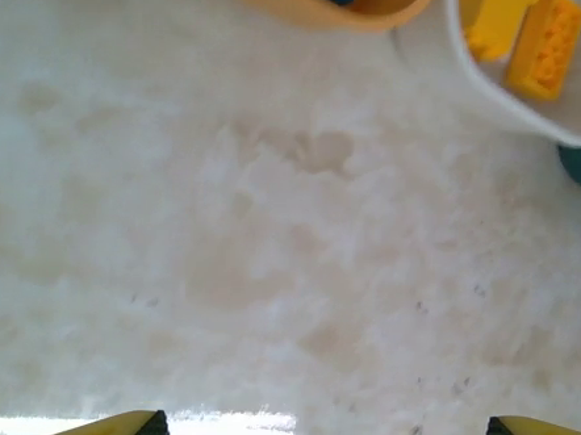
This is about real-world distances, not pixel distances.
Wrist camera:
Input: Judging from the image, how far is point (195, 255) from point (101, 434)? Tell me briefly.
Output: distance from point (195, 255) to point (101, 434) is roughly 20.1 cm
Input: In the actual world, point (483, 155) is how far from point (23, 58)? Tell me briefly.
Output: As the crow flies, point (483, 155) to point (23, 58) is 27.9 cm.
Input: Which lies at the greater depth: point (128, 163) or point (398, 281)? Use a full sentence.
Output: Ranking point (128, 163) and point (398, 281) by depth, the farther comes out as point (398, 281).
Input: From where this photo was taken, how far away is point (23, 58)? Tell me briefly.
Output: Looking through the camera, point (23, 58) is about 23.8 cm away.
